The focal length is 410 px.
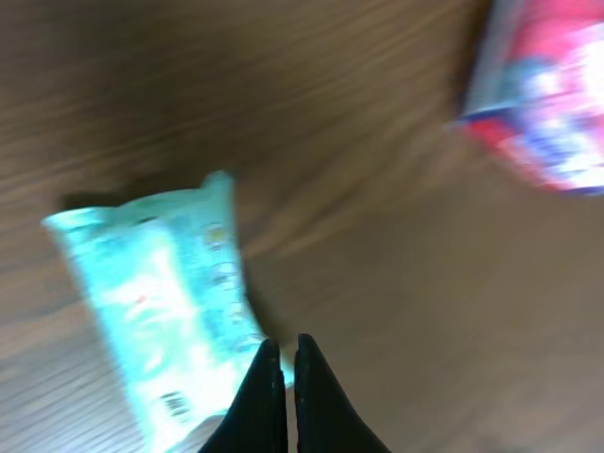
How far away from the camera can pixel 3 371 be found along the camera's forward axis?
180mm

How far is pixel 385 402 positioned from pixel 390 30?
24.4 centimetres

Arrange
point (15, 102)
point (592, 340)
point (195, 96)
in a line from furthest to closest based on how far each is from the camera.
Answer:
point (592, 340)
point (195, 96)
point (15, 102)

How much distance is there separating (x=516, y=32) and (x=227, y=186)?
219mm

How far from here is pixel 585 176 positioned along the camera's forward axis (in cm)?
29.8

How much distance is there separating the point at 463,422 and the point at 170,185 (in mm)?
251

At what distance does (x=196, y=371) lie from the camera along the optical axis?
202 millimetres

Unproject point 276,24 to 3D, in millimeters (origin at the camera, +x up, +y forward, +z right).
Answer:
(121, 243, -16)

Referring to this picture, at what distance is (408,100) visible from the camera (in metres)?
0.280

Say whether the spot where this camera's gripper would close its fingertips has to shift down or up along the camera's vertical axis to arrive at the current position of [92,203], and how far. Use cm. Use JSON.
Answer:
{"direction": "up", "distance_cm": 4.6}

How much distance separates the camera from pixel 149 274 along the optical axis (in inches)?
7.44

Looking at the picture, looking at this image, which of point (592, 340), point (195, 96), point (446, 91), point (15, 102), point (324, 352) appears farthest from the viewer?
point (592, 340)

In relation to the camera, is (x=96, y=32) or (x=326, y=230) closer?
(x=96, y=32)

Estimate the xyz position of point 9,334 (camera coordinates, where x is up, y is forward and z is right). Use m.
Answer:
(-0.050, 0.182, -0.137)

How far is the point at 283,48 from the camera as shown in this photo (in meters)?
0.244

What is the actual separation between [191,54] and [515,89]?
20.1 cm

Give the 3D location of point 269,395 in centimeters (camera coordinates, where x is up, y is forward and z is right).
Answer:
(-2.9, 6.9, -0.5)

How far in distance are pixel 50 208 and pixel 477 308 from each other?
27.7 cm

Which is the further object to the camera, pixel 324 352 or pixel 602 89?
pixel 602 89

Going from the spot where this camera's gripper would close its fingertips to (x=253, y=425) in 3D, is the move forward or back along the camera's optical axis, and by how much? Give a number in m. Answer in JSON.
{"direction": "back", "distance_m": 0.035}

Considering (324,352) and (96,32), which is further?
(324,352)

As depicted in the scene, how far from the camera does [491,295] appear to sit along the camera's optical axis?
302 mm

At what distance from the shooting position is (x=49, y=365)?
188mm

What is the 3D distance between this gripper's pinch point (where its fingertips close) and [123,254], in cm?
12.0

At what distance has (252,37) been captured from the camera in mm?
237

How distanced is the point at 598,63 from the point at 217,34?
9.80 inches

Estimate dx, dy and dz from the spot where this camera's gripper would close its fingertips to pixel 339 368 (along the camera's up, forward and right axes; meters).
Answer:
(-0.052, 0.155, 0.028)
